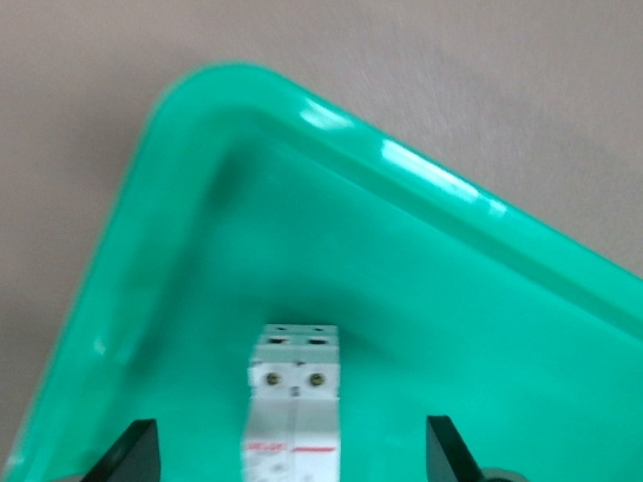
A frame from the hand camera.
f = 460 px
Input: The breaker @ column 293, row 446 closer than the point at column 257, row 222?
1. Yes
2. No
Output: 1. Yes
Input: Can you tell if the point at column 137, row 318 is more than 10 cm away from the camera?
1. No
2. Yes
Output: 2. Yes
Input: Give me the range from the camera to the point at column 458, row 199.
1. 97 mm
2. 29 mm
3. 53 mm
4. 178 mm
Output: 4. 178 mm
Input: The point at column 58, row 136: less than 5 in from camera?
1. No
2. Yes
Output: 1. No
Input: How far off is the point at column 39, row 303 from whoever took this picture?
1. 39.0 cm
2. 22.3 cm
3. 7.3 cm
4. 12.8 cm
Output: 2. 22.3 cm
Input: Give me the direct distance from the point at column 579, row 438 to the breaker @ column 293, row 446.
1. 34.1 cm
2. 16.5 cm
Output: 2. 16.5 cm
